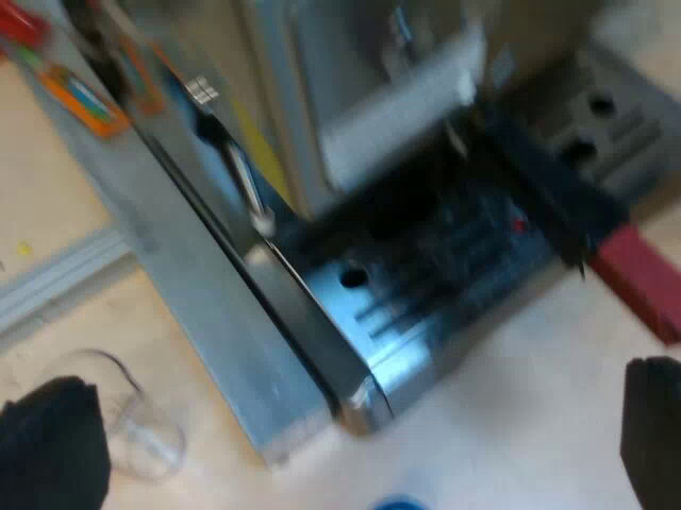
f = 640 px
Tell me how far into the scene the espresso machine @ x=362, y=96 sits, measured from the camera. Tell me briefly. I'd say 200 millimetres.
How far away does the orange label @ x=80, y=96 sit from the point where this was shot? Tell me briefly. It's roughly 486 millimetres from the lens.
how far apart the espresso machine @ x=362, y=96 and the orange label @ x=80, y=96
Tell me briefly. I get 361 millimetres.
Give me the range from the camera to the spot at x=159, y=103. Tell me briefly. Depth: 486 millimetres.
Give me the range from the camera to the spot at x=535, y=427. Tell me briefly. Roughly 420 millimetres from the viewpoint.
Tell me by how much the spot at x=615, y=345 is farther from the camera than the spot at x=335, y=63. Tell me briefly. That's about 257 millimetres.
